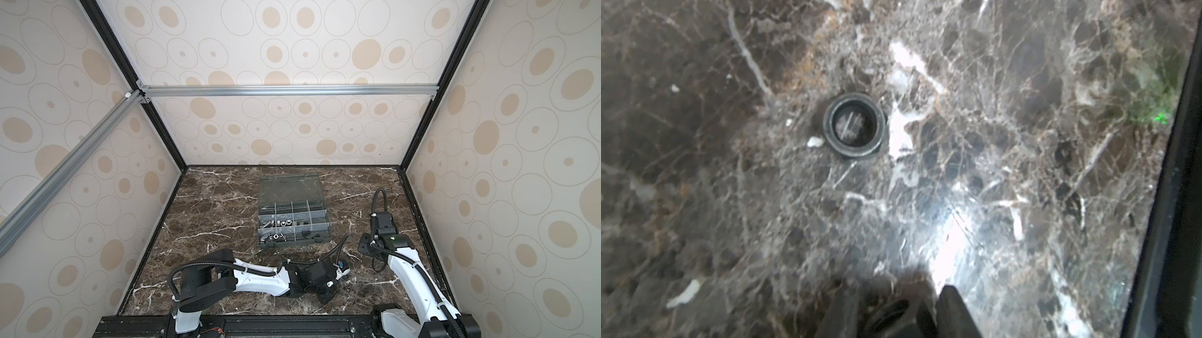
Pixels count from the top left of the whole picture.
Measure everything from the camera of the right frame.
Input: How far away along the pointing direction is the black frame rail located at x=1196, y=144 from the gripper fingertips? [mm] No need to be exact. Number only.
Output: 55
Input: The black frame rail located at x=1196, y=144, relative to the gripper: left side or right side?
Output: right
